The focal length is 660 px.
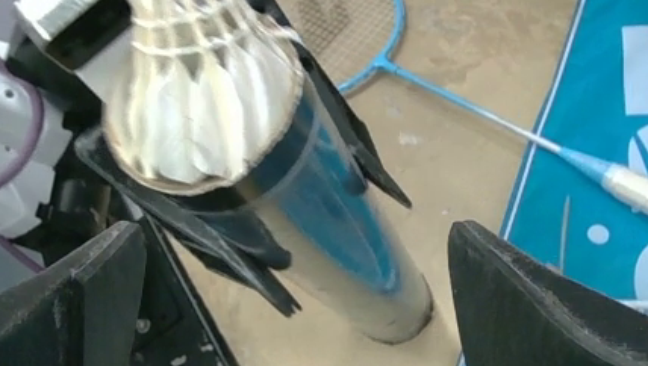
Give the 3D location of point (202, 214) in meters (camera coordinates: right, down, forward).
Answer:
(-0.041, 0.010, 0.222)

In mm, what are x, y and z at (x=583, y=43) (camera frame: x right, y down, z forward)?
(233, -126, 595)

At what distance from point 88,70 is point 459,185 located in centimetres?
38.1

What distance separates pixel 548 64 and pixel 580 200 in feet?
0.506

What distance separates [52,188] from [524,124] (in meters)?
0.417

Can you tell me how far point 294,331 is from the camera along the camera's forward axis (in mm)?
577

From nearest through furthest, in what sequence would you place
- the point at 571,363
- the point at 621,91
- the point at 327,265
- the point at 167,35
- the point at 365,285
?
1. the point at 571,363
2. the point at 167,35
3. the point at 327,265
4. the point at 365,285
5. the point at 621,91

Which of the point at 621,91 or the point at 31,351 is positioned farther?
the point at 621,91

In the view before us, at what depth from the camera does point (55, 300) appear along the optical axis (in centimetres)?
9.5

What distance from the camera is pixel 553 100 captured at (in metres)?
0.586

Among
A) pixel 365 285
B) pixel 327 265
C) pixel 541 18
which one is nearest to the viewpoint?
pixel 327 265

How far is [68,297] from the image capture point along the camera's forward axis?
0.100 metres

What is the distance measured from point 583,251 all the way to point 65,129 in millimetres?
397

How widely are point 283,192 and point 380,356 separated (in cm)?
35.9

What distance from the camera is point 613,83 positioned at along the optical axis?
57.3 cm

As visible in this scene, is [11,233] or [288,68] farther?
[11,233]

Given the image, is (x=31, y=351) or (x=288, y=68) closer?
(x=31, y=351)

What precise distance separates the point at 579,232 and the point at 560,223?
0.61 inches

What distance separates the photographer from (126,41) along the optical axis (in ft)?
0.975

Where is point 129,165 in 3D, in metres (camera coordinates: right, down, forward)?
(-0.060, -0.005, 0.201)

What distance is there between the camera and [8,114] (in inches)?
15.77

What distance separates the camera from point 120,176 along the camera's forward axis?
303 millimetres

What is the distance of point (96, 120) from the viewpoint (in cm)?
41.1
